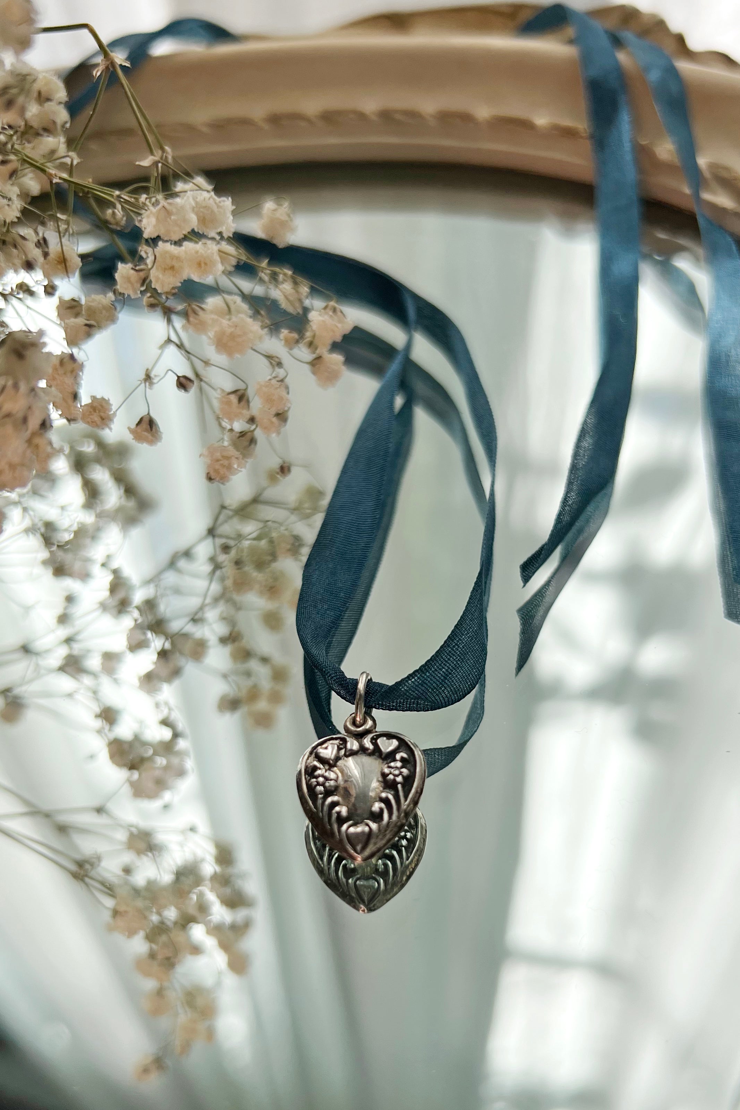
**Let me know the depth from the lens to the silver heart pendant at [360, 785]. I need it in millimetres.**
205 millimetres

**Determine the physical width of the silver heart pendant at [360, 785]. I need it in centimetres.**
1.9 centimetres

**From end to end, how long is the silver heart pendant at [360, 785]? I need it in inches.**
1.1 inches

